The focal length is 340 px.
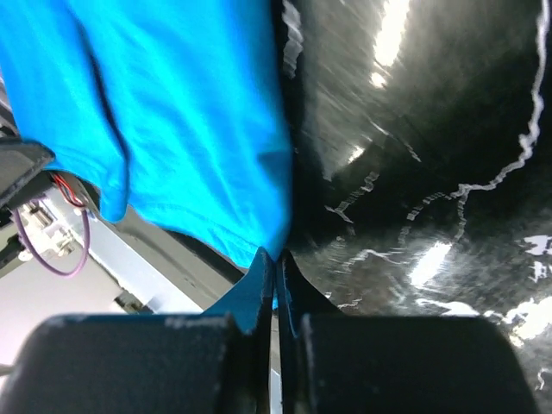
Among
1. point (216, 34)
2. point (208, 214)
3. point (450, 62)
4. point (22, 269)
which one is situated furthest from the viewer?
point (22, 269)

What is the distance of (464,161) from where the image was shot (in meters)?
0.08

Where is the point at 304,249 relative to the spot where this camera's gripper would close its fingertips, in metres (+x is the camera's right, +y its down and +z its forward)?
(0.013, -0.002, 0.001)

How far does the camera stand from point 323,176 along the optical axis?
113mm

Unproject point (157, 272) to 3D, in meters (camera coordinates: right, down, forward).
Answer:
(-0.145, 0.074, 0.399)

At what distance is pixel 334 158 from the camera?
0.10m

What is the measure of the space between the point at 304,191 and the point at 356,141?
0.04 metres

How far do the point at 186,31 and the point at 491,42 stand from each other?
7.7 centimetres

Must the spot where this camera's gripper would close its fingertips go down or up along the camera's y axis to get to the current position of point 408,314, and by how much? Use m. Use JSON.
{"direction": "down", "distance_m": 0.021}

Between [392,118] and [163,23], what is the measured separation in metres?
0.07

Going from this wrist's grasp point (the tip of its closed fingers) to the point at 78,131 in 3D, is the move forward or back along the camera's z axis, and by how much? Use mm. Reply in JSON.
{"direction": "forward", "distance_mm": 42}

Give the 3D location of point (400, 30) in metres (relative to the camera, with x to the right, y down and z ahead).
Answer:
(0.025, -0.037, 0.069)

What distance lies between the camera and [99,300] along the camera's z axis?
2.25m

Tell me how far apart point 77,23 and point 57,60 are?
0.03 m

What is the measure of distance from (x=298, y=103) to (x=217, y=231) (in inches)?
3.37

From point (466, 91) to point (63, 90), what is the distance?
7.23 inches

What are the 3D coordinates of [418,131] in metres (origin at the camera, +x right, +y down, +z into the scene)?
(0.033, -0.019, 0.081)

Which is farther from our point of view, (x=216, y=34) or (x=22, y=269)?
(x=22, y=269)

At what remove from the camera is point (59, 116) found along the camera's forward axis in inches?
7.67

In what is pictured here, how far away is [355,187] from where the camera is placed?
0.348ft

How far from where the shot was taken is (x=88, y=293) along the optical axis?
7.383ft

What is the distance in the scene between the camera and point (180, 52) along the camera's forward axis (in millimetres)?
103

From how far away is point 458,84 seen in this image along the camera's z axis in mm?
68

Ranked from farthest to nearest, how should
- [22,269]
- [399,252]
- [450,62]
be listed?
[22,269] → [399,252] → [450,62]

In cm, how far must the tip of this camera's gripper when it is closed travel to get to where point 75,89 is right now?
12.0

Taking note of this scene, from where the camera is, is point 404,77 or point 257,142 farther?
point 257,142
